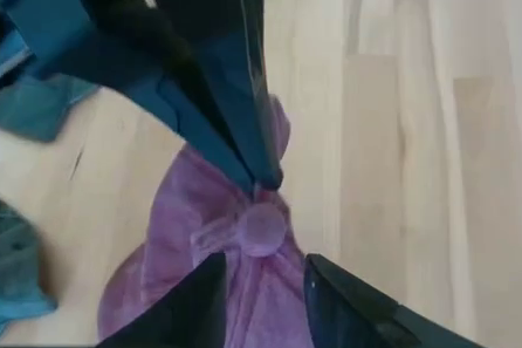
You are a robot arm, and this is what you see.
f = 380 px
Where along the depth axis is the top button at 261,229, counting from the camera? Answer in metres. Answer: 0.128 m
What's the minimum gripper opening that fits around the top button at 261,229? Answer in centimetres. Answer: 1.6 cm
